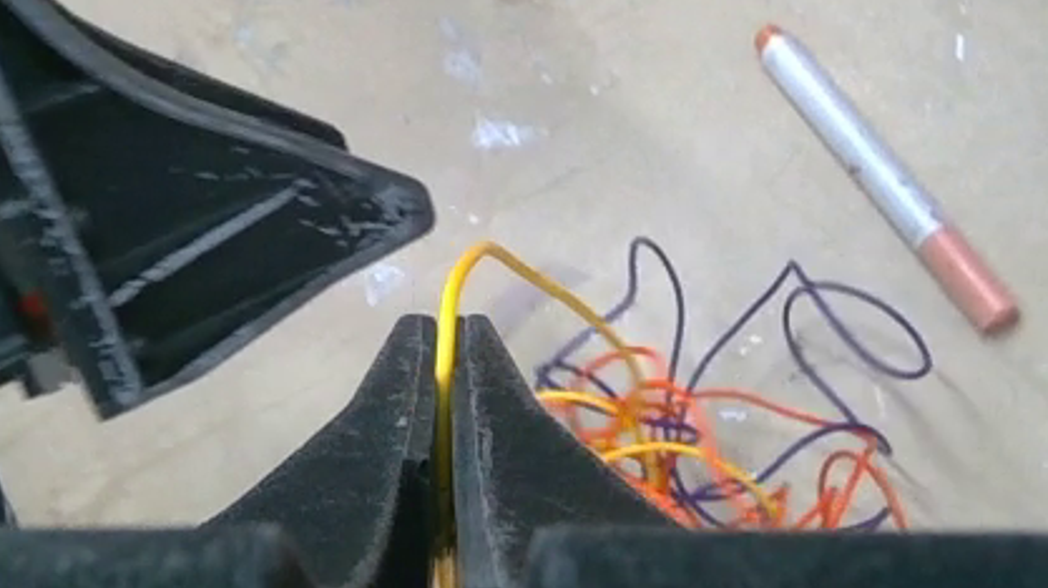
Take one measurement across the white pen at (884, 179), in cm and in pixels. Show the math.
Physical size ~ 12.3 cm
Edge pixels: (762, 29), (1003, 325)
Apparent size = sqrt((1003 - 762)**2 + (325 - 29)**2) = 382 px
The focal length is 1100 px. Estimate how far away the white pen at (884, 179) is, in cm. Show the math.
Distance = focal length * physical size / apparent size = 1100 * 12.3 / 382 = 35.4 cm
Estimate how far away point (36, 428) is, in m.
0.452
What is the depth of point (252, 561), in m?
0.034
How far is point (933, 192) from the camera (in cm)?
34.0
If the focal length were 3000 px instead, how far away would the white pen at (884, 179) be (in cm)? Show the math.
Distance = focal length * physical size / apparent size = 3000 * 12.3 / 382 = 96.6 cm
